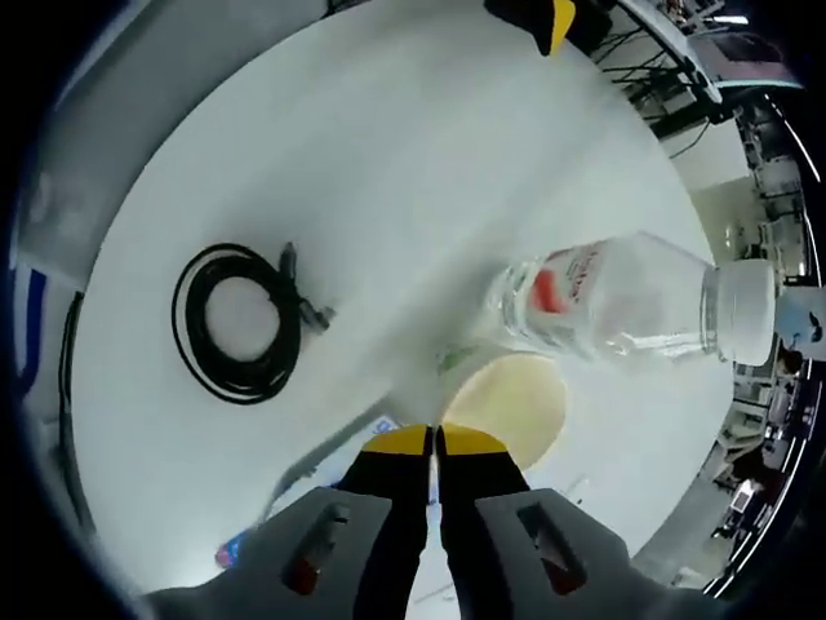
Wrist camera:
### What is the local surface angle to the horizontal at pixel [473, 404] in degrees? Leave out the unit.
4

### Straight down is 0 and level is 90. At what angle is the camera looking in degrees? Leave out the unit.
9

